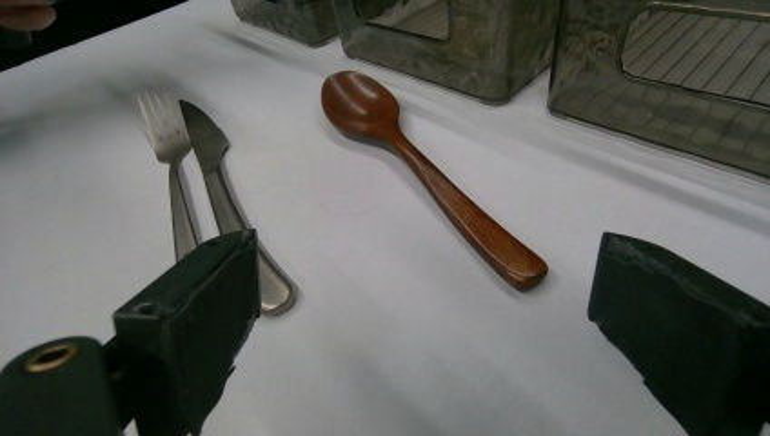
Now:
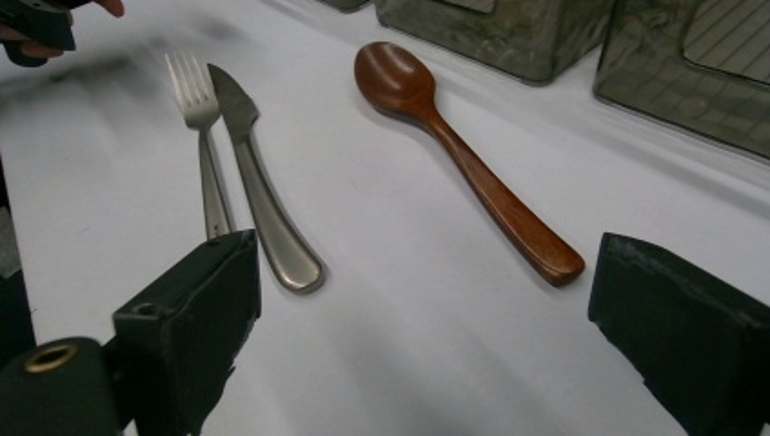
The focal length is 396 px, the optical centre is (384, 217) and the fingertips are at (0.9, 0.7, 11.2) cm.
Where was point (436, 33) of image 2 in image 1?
[399, 61]
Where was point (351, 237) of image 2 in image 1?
[321, 256]
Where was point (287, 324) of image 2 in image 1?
[259, 346]
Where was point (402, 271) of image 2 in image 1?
[372, 286]
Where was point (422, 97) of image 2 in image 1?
[387, 120]
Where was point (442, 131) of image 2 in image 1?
[407, 151]
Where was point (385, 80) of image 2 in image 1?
[351, 106]
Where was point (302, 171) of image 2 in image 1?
[272, 197]
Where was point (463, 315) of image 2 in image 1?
[434, 324]
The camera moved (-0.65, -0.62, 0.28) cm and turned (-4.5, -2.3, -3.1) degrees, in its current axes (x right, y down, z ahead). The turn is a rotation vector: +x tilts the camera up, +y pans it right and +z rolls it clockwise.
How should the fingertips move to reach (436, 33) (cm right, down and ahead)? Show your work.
In image 1: (399, 61)
Lens distortion: small
Without the rotation = (399, 61) rotated by (4.5, 2.3, 3.1) degrees = (425, 25)
Disparity in x = 425 - 436 = -11 px
Pixels from centre = 425 - 384 = 41 px
Depth = (focal length * move right - pixels from centre * move ahead) / disparity = (396 * (-0.65) - 41 * 0.28) / (-11) = (-257.4 - 11.48) / (-11) = -268.88 / (-11) = 24.4 cm
Right of the camera = (x - centre x) * depth / focal length = (436 - 384) * 24.4 / 396 = 3.2 cm
Down from the camera = (y - centre y) * depth / focal length = (33 - 217) * 24.4 / 396 = -11.3 cm
Offset = (right, down, depth) - fingertips = (3.2, -11.3, 24.4) - (0.9, 0.7, 11.2) = (2.3, -12.0, 13.2) cm
Between the fingers? no
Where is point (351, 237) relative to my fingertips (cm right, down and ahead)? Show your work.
In image 1: (321, 256)
Lens distortion: small
Without the rotation = (321, 256) rotated by (4.5, 2.3, 3.1) degrees = (336, 222)
Disparity in x = 336 - 351 = -15 px
Pixels from centre = 336 - 384 = -48 px
Depth = (focal length * move right - pixels from centre * move ahead) / disparity = (396 * (-0.65) - (-48) * 0.28) / (-15) = (-257.4 - (-13.44)) / (-15) = -243.96 / (-15) = 16.3 cm
Right of the camera = (x - centre x) * depth / focal length = (351 - 384) * 16.3 / 396 = -1.4 cm
Down from the camera = (y - centre y) * depth / focal length = (237 - 217) * 16.3 / 396 = 0.8 cm
Offset = (right, down, depth) - fingertips = (-1.4, 0.8, 16.3) - (0.9, 0.7, 11.2) = (-2.3, 0.1, 5.1) cm
Between the fingers? no
